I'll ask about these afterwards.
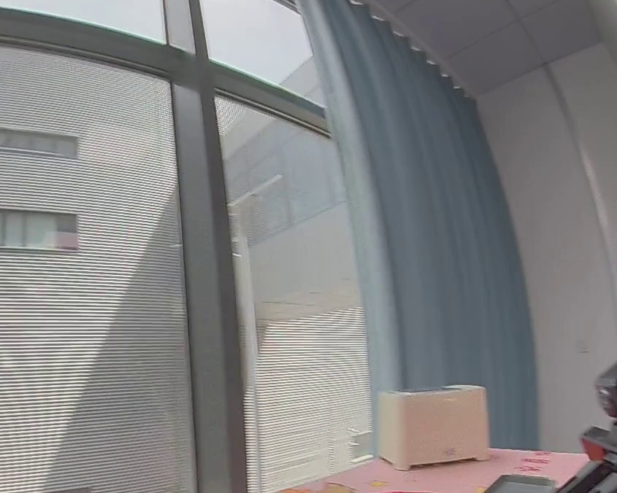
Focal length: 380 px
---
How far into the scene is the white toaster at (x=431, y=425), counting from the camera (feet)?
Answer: 2.5 feet
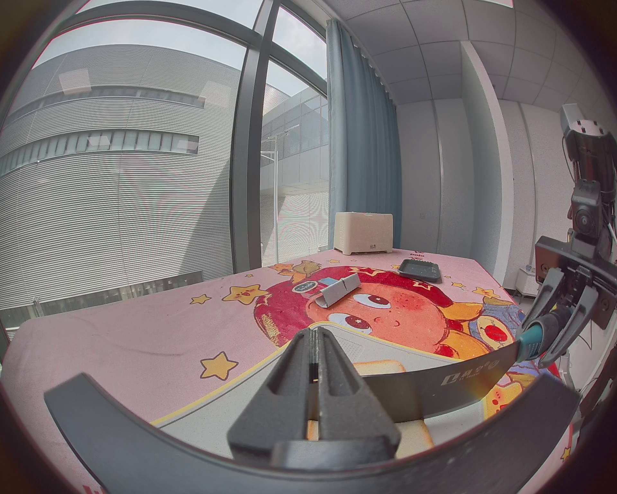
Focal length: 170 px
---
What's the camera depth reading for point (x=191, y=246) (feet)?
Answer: 2.1 feet
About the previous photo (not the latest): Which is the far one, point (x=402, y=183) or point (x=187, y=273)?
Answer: point (x=402, y=183)
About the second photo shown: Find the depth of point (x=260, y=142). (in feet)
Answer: 2.2 feet
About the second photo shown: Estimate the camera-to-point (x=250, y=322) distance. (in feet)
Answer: 0.7 feet
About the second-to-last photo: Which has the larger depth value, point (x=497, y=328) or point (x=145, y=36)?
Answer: point (x=497, y=328)
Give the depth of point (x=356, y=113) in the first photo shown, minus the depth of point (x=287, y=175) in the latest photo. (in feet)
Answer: 1.7 feet
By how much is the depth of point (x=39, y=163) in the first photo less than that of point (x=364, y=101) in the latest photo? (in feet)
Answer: 1.1 feet
